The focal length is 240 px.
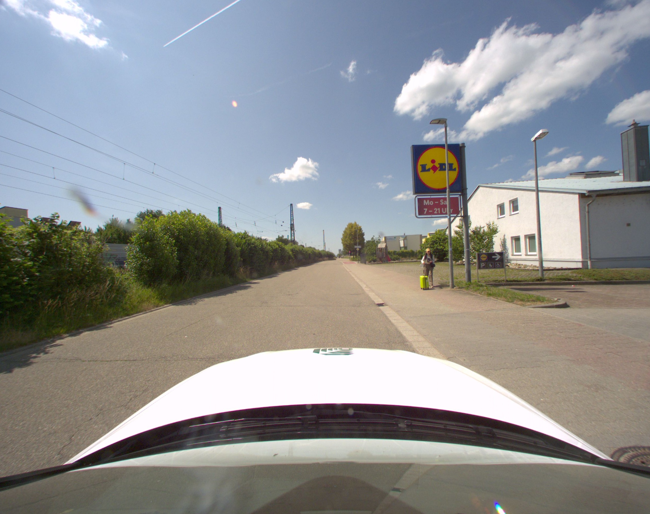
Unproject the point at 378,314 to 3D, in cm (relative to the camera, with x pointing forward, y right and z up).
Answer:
(627, 126, -149)

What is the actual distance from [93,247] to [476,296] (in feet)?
37.5

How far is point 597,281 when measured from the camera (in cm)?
967

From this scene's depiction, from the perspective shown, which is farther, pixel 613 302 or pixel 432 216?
pixel 432 216

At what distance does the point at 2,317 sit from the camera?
4.87 m

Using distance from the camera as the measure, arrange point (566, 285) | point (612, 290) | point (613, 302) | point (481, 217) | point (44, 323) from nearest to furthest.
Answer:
point (44, 323), point (613, 302), point (612, 290), point (566, 285), point (481, 217)

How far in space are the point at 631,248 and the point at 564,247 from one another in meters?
2.47

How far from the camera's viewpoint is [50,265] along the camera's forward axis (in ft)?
18.3

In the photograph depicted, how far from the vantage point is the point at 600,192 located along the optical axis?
468 inches

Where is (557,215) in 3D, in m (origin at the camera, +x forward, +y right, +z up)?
(14.07, 13.15, 2.28)

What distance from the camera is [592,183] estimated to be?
1526cm

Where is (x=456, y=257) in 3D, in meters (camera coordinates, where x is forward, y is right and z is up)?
(25.36, 13.25, -0.22)

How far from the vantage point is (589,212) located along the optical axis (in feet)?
41.0

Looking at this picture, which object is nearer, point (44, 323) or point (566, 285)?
point (44, 323)

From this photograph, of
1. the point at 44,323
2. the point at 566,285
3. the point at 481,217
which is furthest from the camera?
the point at 481,217

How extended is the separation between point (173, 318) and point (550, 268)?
55.0 ft

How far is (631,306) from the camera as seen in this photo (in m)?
5.68

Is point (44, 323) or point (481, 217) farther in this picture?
point (481, 217)

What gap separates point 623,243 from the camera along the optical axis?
12.3 m

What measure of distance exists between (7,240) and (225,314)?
4455 millimetres

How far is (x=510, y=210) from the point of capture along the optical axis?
1832 cm

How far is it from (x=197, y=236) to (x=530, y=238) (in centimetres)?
2275

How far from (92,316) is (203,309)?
238 cm
